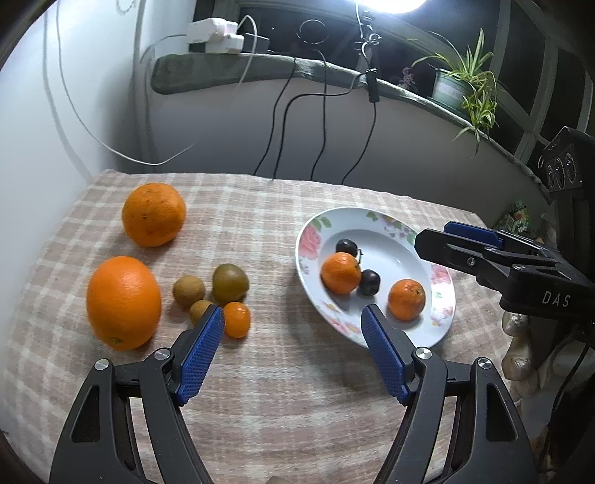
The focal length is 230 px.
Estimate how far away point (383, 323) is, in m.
0.10
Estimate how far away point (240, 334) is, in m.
0.16
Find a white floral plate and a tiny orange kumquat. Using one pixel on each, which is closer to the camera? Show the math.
White floral plate: at (443, 298), depth ~ 19.8 cm
Tiny orange kumquat: at (236, 319), depth ~ 16.1 cm
Depths: 16.1 < 19.8
Closer to the camera: tiny orange kumquat
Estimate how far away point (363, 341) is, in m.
0.15
